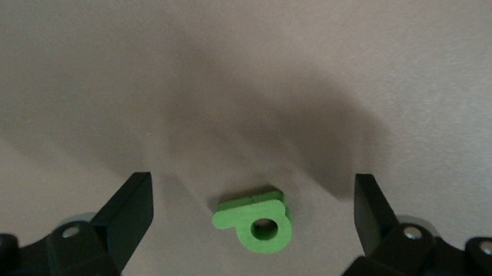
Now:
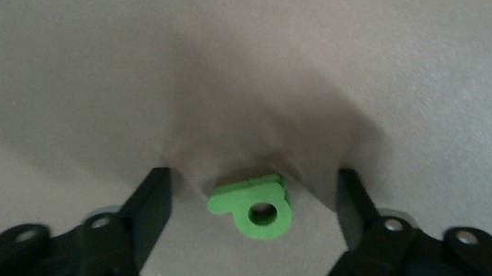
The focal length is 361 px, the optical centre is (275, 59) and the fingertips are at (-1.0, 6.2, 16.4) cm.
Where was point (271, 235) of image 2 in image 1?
[272, 249]
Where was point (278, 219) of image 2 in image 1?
[279, 233]
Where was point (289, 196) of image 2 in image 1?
[289, 212]
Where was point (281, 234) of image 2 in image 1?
[282, 248]
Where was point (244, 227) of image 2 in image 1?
[247, 241]
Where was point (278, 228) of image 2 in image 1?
[278, 242]
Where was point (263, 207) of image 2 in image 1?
[265, 222]
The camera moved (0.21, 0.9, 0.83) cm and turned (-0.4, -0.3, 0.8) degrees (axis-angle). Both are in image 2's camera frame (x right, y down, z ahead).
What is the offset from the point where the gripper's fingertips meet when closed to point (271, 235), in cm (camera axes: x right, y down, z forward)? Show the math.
Match in image 1: (272, 249)
Lens distortion: small
Corrected for the turn = (272, 249) rotated by (0.4, 0.3, -0.8) degrees = (277, 246)
Parallax in y = 246 − 235 = 11 px
Pixels from centre = 246 − 59 = 187 px
Depth = (focal length × move down − pixels from centre × move ahead) ÷ parallax = (361 × 0.9 − 187 × 0.83) ÷ 11 = (324.9 − 155.21) ÷ 11 = 169.69 ÷ 11 = 15.4 cm
Right of the camera = (x − centre x) × depth ÷ focal length = (271 − 275) × 15.4 ÷ 361 = -0.2 cm
Down from the camera = (y − centre y) × depth ÷ focal length = (235 − 59) × 15.4 ÷ 361 = 7.5 cm
From the fingertips = (right, down, depth) − fingertips = (-0.2, 7.5, 15.4) − (-1.0, 6.2, 16.4) = (0.8, 1.3, -1.0) cm
Between the fingers? maybe
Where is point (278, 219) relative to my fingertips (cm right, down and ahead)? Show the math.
Match in image 1: (279, 233)
Lens distortion: small, but the shift is too small to rely on once the turn is undone
Depth by eye ≈ 14.5 cm
Right of the camera = (x − centre x) × depth ÷ focal length = (278 − 275) × 14.5 ÷ 361 = 0.1 cm
Down from the camera = (y − centre y) × depth ÷ focal length = (219 − 59) × 14.5 ÷ 361 = 6.4 cm
From the fingertips = (right, down, depth) − fingertips = (0.1, 6.4, 14.5) − (-1.0, 6.2, 16.4) = (1.1, 0.2, -1.9) cm
Between the fingers? yes
